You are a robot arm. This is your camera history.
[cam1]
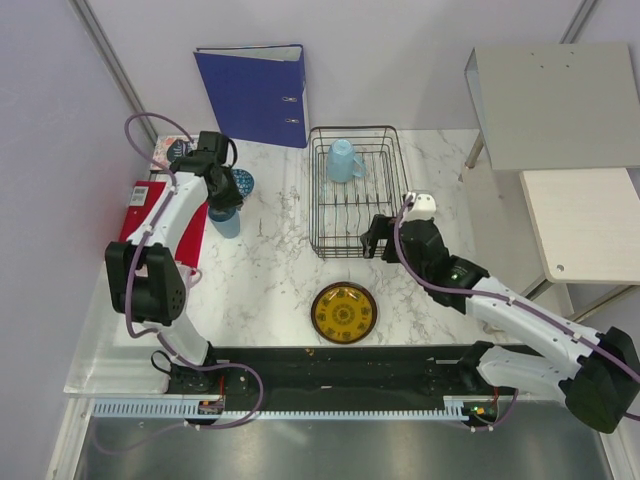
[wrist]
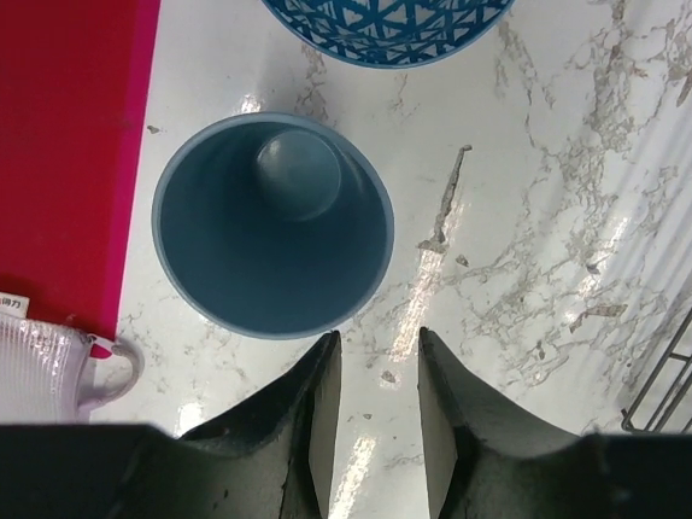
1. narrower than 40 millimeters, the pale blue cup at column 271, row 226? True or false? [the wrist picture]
false
